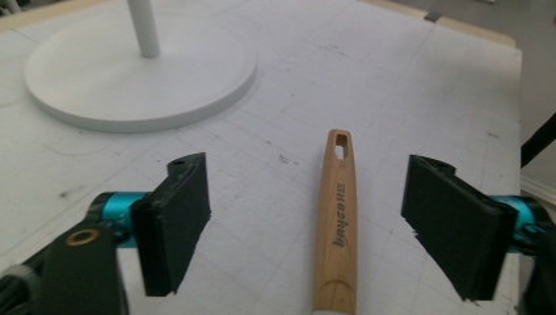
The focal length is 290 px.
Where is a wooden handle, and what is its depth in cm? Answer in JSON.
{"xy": [336, 230], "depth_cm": 15.6}
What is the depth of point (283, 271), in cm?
16.0
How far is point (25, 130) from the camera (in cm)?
21.5
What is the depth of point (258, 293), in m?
0.151
